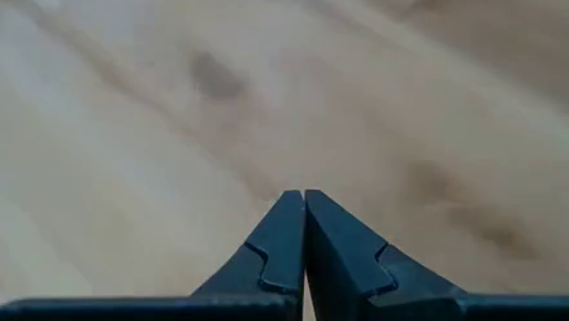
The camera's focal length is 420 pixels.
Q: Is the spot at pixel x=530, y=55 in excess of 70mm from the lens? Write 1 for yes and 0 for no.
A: 1
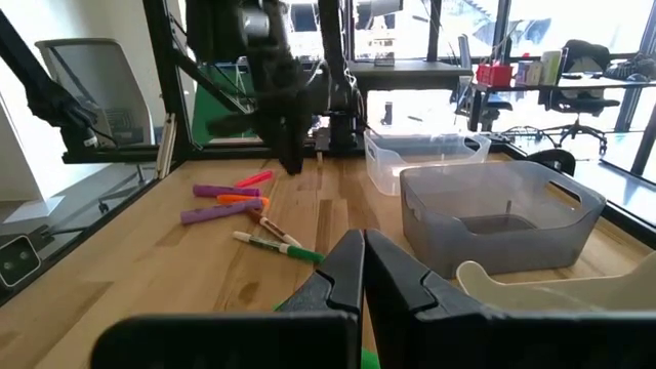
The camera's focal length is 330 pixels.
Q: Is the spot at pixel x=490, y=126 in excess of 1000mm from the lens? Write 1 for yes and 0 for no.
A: 1
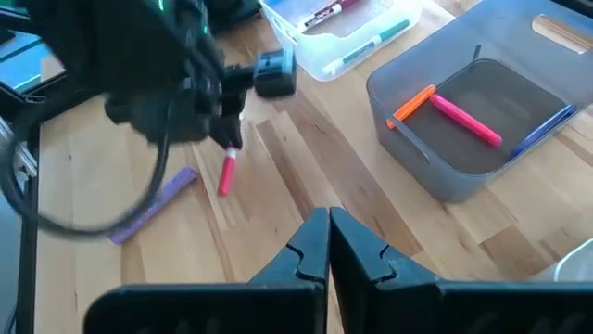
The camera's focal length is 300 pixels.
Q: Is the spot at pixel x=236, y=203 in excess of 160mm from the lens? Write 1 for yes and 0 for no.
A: 1
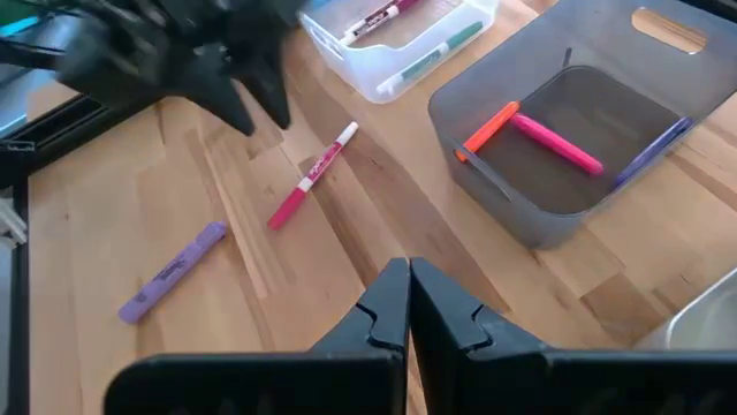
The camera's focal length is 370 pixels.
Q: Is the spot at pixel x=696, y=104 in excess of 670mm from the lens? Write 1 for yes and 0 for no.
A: 0
